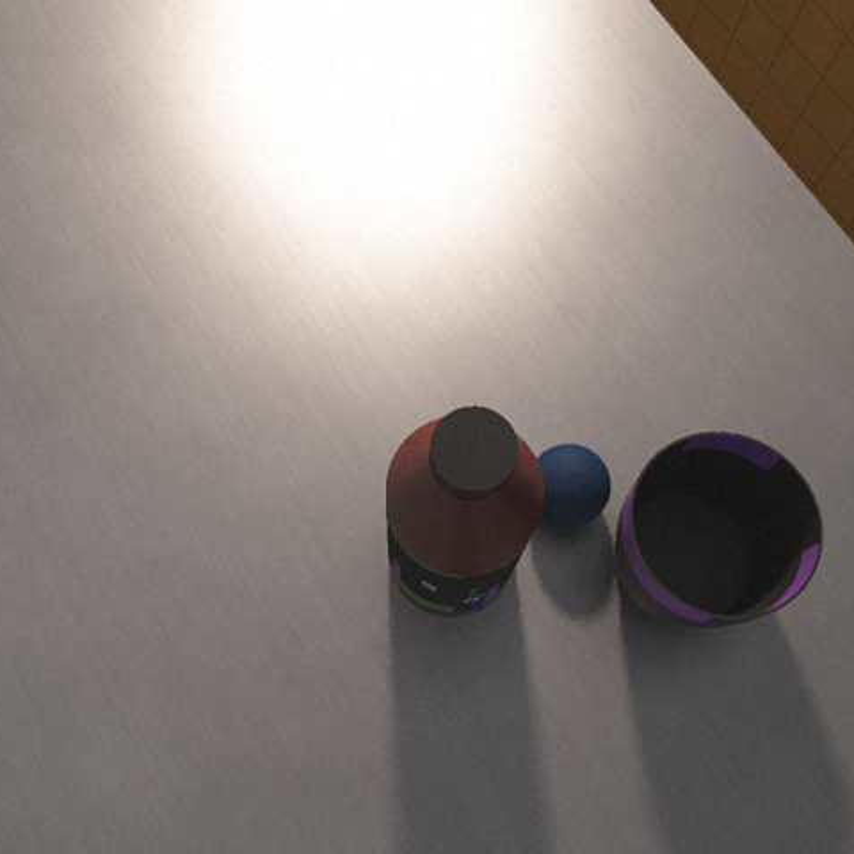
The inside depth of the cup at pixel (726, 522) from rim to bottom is 3 in.
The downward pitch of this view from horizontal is 70°.
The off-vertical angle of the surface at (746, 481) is 7°.
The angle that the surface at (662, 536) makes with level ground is 0°.
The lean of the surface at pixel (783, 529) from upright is 6°.
